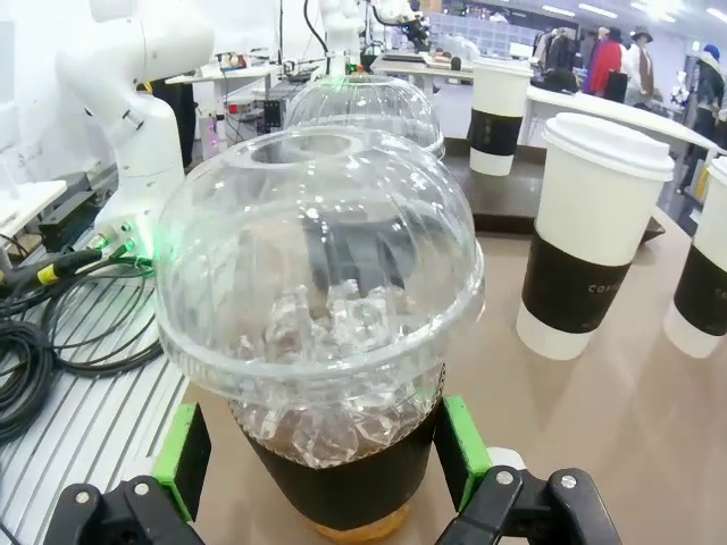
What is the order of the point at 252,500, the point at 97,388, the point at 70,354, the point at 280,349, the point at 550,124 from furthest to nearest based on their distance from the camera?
the point at 70,354 > the point at 97,388 > the point at 550,124 > the point at 252,500 > the point at 280,349

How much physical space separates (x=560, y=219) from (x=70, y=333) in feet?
1.972

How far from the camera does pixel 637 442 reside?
21.8cm

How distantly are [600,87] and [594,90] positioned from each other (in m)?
0.103

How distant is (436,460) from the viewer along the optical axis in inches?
8.58

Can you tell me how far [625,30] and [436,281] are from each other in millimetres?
6508

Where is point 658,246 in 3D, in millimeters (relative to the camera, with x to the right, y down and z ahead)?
(387, -47, 442)

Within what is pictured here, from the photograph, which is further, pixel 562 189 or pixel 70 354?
pixel 70 354

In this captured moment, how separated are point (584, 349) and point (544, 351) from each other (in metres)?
0.037

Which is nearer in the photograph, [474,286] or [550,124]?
[474,286]

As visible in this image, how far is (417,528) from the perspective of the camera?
0.184 metres

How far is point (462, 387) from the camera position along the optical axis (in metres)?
0.263

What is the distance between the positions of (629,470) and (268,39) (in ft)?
8.247

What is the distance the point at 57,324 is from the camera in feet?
1.607

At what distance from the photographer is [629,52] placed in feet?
12.168

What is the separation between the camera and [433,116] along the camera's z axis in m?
0.209

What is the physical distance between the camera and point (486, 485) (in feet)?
0.312

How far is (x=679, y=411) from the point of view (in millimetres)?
234

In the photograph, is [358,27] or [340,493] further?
[358,27]

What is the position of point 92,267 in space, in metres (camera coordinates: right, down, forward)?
(-0.423, -0.024, 0.544)

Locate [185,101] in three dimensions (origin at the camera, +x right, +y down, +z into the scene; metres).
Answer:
(-1.101, -1.120, 2.205)

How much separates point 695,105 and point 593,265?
4740mm

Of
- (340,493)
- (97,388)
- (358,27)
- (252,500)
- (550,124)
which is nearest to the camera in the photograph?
(340,493)
